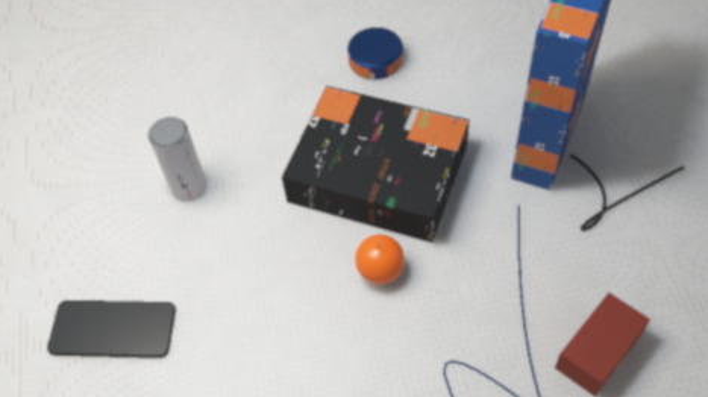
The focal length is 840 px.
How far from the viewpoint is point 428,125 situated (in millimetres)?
1157

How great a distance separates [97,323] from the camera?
3.540ft

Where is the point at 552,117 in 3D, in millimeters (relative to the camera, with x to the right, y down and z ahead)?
(243, -99, 1040)

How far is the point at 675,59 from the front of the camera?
1280mm

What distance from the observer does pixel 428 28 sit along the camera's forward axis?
134.5cm

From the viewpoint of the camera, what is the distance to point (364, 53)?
127.5cm

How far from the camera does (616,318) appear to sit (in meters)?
1.006

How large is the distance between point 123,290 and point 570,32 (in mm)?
650

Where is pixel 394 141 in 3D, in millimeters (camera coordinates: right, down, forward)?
(55, -77, 1144)

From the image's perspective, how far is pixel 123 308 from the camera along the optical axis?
108.9 cm

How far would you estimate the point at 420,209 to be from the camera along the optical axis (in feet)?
3.551

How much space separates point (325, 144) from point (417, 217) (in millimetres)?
168

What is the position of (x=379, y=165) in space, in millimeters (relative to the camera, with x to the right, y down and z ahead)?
(34, -43, 1124)

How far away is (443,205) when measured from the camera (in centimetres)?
113.3
